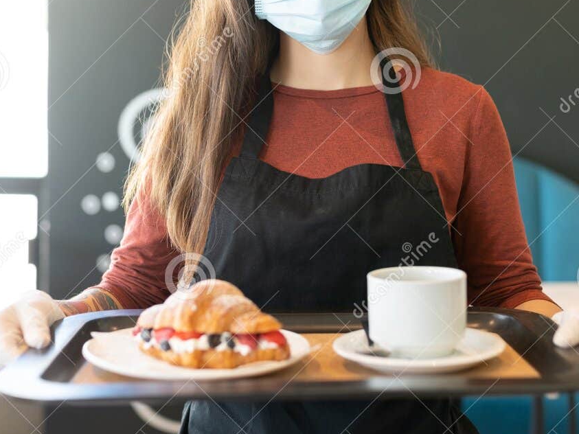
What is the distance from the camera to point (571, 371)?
3.12 ft

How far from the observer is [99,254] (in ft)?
11.6

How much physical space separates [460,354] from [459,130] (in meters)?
0.47

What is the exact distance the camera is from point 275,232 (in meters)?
1.36

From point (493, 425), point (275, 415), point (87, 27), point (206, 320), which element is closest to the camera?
point (206, 320)

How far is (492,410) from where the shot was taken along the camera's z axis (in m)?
2.83

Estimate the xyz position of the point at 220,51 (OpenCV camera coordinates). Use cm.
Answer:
(-11, -26, 149)

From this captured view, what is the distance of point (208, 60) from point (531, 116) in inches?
91.4

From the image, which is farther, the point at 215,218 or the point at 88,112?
the point at 88,112

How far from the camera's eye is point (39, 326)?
3.59ft

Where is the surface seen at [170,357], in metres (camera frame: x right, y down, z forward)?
(-0.12, 0.15, 1.00)

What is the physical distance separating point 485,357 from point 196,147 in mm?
623

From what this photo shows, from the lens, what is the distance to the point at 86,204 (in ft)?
11.6

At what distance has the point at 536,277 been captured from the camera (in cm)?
141

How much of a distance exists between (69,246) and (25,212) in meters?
0.39

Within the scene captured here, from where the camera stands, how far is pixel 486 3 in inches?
138

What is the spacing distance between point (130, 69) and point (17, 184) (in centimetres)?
69

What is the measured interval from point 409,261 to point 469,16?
2.35 meters

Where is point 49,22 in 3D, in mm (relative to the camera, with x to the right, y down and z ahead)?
(-864, -702, 3446)

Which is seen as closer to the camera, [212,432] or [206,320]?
[206,320]

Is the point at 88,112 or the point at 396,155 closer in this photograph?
the point at 396,155

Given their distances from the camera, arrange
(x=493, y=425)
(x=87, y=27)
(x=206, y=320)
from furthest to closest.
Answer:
(x=87, y=27), (x=493, y=425), (x=206, y=320)

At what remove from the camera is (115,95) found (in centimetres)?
350
